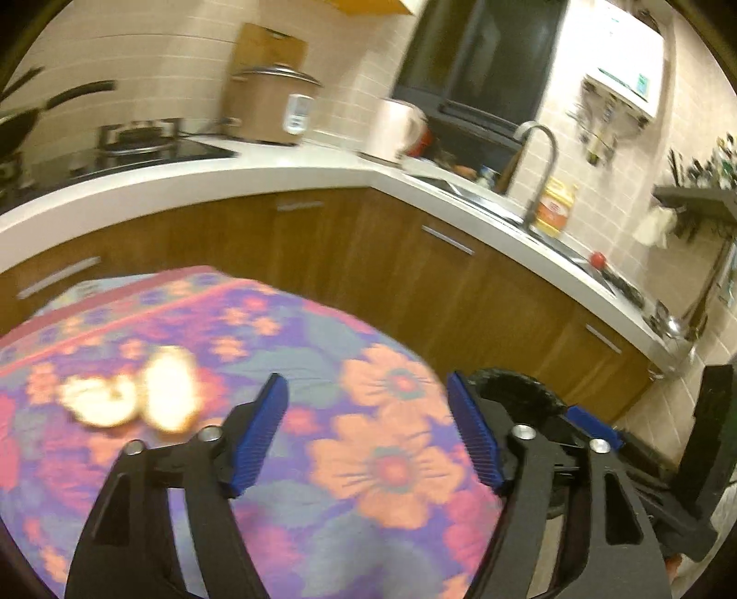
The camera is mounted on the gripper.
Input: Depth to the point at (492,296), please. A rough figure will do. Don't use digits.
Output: Sixty-seven centimetres.
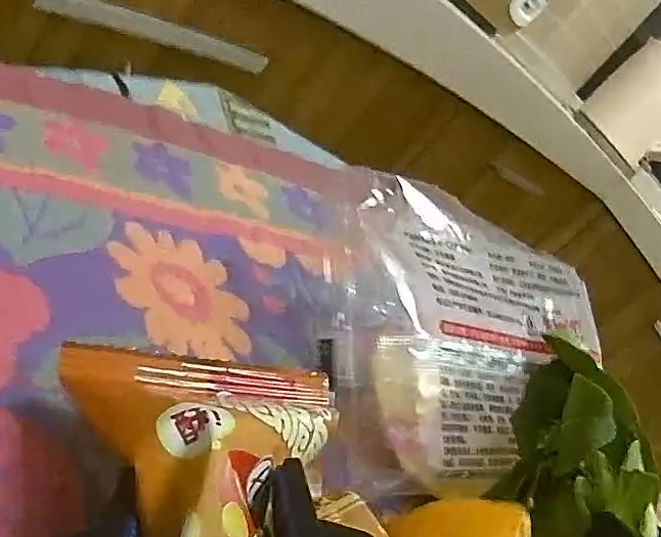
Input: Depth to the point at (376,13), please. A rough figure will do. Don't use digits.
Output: Thirty-five centimetres.
